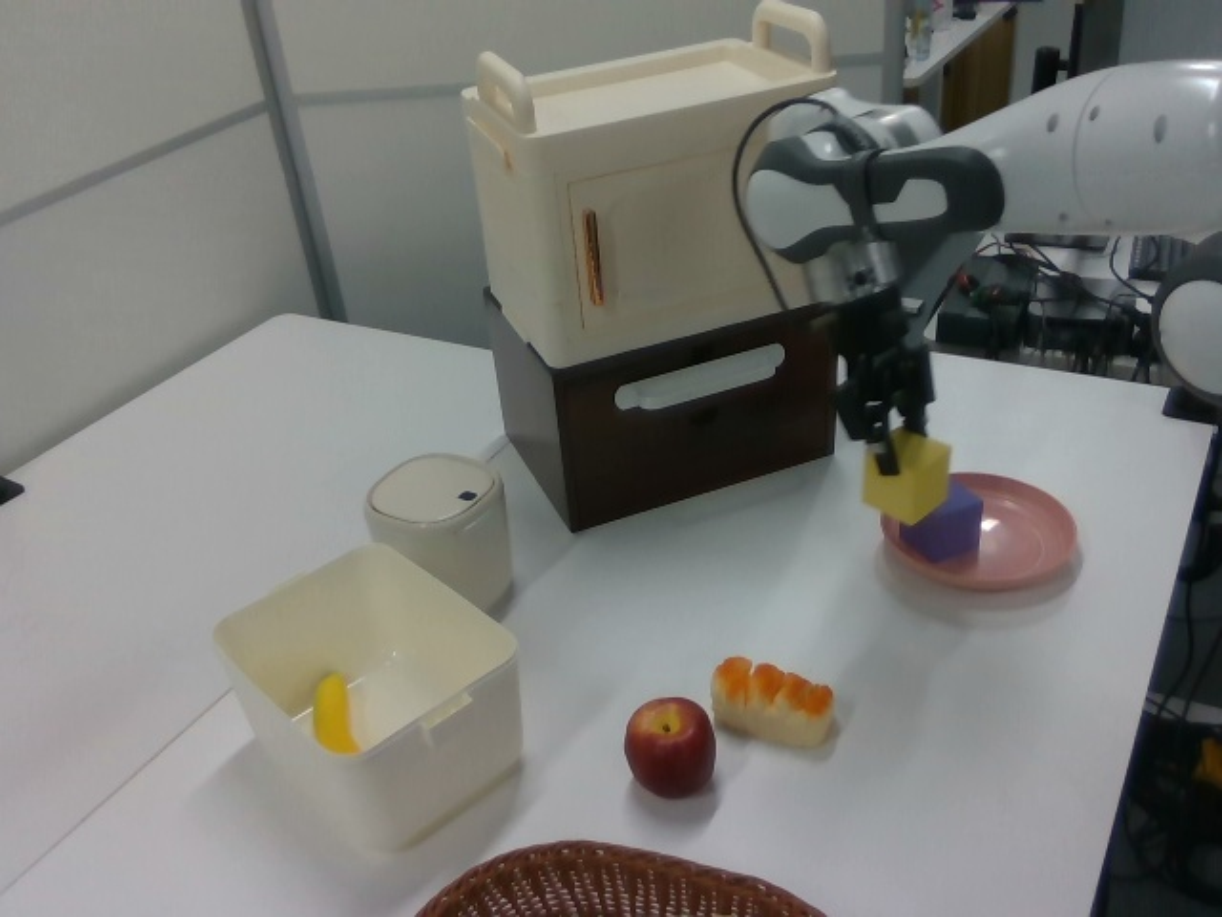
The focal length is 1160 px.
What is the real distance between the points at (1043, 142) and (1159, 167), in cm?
8.8
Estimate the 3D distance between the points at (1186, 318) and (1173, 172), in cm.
10.1
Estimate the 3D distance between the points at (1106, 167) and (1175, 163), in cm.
4.6
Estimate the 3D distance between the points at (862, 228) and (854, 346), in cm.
21.3
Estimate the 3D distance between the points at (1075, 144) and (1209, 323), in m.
0.17
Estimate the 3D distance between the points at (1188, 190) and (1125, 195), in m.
0.04
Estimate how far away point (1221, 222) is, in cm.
70.4
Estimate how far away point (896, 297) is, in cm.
108.0
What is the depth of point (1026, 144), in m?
0.77
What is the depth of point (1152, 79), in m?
0.71
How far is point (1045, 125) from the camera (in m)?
0.76
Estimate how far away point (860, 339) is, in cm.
107.8
